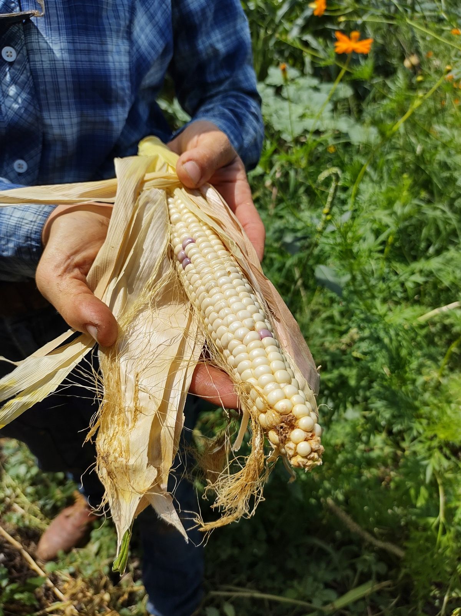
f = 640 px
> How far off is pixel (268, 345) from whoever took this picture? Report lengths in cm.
roughly 36 cm
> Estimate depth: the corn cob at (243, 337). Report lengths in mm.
roughly 363 mm
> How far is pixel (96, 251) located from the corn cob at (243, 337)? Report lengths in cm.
roughly 11 cm
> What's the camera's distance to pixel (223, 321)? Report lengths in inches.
roughly 15 in
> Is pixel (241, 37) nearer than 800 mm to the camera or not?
yes
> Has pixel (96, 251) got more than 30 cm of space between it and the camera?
yes
